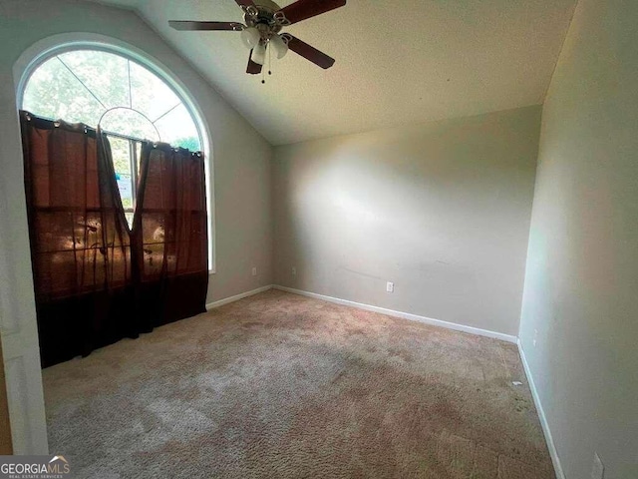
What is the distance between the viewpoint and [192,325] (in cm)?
295

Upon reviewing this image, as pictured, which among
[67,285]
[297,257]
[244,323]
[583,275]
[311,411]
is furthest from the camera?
[297,257]

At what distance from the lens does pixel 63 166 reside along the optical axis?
218 centimetres

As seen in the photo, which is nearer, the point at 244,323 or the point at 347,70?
the point at 347,70

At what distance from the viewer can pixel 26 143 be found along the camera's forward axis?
1970mm

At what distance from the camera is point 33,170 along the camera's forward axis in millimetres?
2027

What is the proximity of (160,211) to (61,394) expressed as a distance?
1.78 m

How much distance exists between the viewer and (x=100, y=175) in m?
2.39

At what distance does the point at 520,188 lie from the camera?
2.60 metres

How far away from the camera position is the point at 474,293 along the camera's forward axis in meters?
2.88

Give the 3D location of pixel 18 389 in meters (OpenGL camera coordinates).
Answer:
(-0.93, -0.46, -0.79)

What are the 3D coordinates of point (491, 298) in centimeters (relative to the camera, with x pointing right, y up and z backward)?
(188, -65, -279)

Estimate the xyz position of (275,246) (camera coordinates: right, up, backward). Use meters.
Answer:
(-0.74, -0.13, -4.39)

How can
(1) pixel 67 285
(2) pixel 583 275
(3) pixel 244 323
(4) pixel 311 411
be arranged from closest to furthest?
1. (2) pixel 583 275
2. (4) pixel 311 411
3. (1) pixel 67 285
4. (3) pixel 244 323

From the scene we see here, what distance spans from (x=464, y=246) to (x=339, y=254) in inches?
63.2

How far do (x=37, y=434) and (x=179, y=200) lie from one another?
100 inches

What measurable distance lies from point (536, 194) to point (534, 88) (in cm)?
94

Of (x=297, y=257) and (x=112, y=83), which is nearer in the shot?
(x=112, y=83)

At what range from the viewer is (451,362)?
2305 mm

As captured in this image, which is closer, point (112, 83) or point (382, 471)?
point (382, 471)

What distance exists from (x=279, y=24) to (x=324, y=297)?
327 centimetres

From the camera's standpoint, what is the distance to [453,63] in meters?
2.21

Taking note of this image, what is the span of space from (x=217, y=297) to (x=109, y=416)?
6.46 feet
